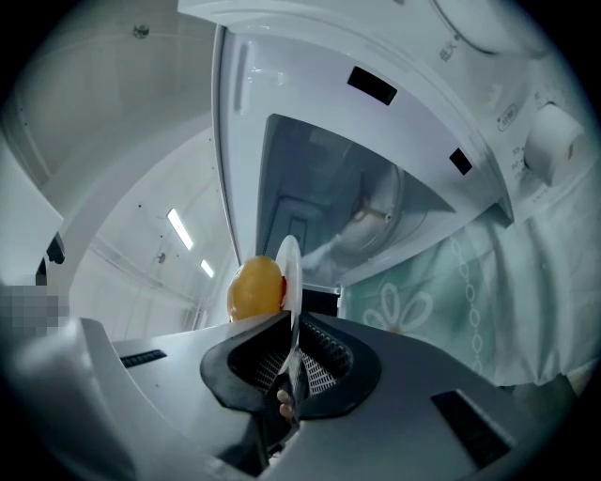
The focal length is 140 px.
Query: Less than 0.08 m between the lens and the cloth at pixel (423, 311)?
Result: no
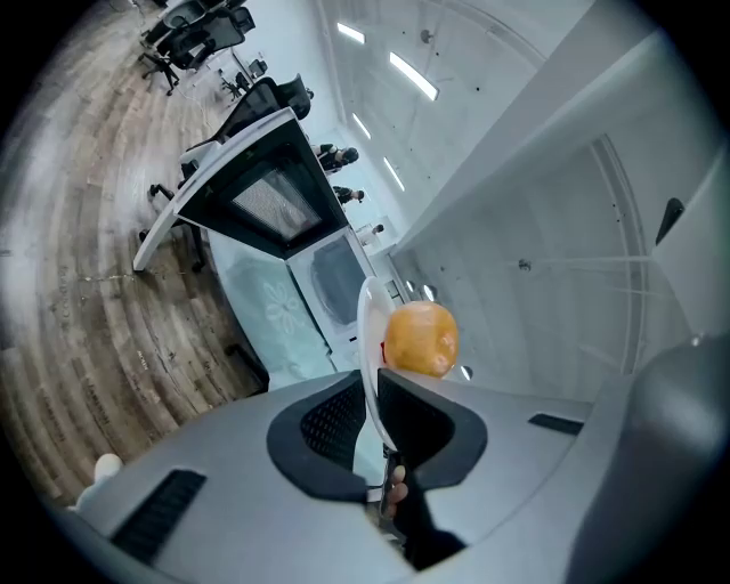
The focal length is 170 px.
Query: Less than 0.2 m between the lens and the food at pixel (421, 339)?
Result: yes
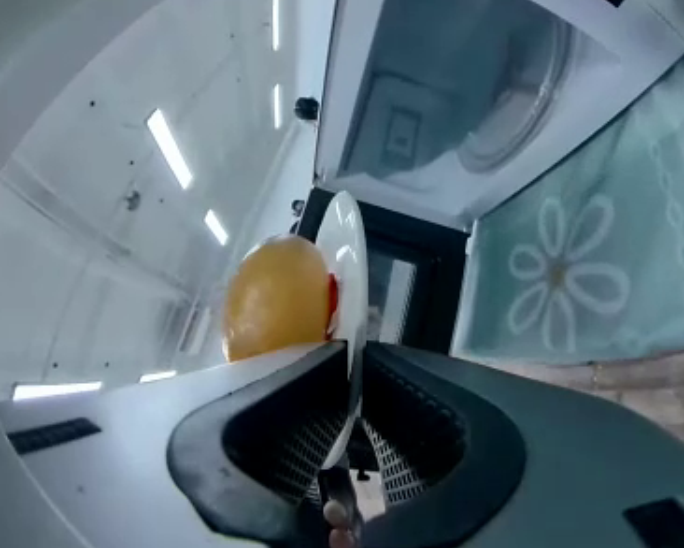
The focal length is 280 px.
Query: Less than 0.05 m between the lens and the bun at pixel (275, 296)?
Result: no
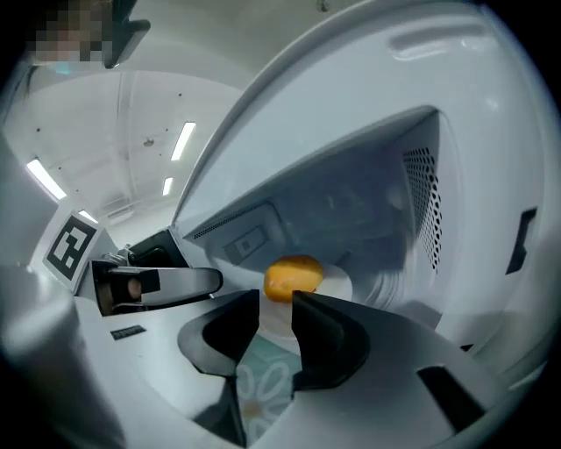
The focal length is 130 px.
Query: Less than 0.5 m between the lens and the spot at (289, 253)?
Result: yes
